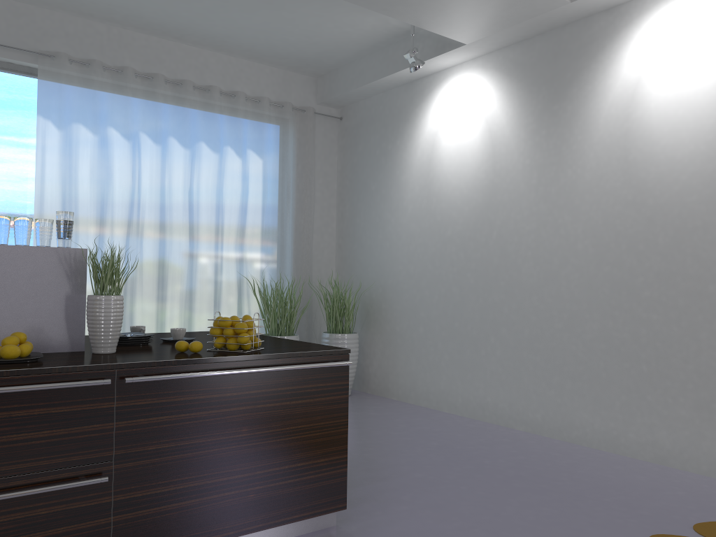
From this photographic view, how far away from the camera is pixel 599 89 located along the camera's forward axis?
4559mm

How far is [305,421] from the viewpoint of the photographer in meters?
2.82

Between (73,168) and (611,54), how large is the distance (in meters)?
4.49

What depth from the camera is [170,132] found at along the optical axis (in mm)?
5986

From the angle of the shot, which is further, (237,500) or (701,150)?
(701,150)

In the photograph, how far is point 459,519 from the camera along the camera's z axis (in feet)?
10.2

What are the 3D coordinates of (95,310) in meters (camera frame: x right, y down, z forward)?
(-1.09, 0.18, 2.58)

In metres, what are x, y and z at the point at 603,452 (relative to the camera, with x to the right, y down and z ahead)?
(1.75, 1.31, 4.40)

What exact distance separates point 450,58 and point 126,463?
4477 mm

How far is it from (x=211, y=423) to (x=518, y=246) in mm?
3303

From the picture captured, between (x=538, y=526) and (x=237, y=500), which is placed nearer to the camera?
(x=237, y=500)

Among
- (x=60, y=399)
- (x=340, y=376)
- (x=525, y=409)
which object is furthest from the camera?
(x=525, y=409)

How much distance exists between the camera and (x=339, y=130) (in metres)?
7.20

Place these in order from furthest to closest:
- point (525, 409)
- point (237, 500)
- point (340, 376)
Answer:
point (525, 409) > point (340, 376) > point (237, 500)

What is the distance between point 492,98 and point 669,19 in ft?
5.04

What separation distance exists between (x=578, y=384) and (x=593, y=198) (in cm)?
139

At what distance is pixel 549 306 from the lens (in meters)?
4.85

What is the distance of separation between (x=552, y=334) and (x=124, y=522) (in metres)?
3.48

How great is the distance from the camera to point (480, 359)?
212 inches

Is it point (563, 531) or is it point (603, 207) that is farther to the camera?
point (603, 207)

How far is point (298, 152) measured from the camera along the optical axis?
6855 millimetres

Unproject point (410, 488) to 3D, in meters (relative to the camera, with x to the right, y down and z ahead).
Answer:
(0.30, 1.26, 3.56)

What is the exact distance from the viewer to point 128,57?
579 centimetres
